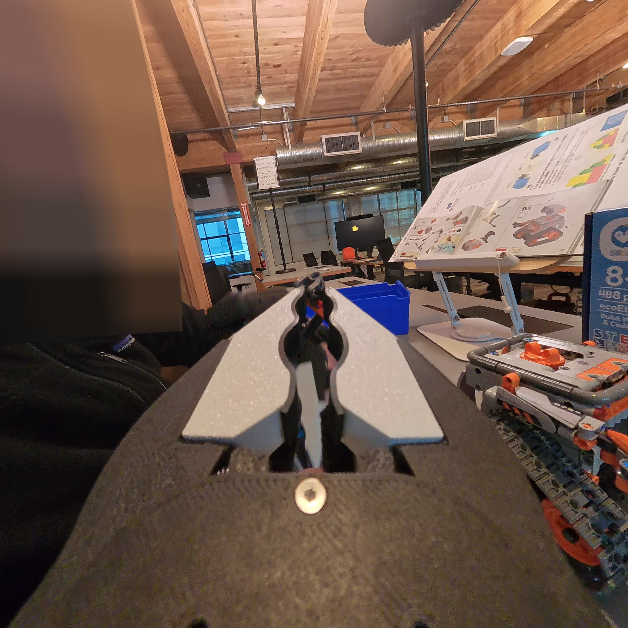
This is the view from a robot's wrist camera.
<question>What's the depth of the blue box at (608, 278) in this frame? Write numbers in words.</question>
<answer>twenty-nine centimetres</answer>
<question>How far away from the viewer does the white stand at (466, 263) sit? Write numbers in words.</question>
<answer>forty-eight centimetres</answer>
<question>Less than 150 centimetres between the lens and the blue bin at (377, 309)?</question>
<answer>yes</answer>
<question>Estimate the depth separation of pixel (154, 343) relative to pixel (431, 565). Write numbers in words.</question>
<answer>forty centimetres</answer>
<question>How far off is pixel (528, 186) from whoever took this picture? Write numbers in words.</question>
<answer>forty-seven centimetres</answer>
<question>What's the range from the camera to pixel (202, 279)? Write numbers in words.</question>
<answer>ninety-one centimetres</answer>
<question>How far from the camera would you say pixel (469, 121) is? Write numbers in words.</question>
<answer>four hundred seventy-seven centimetres</answer>
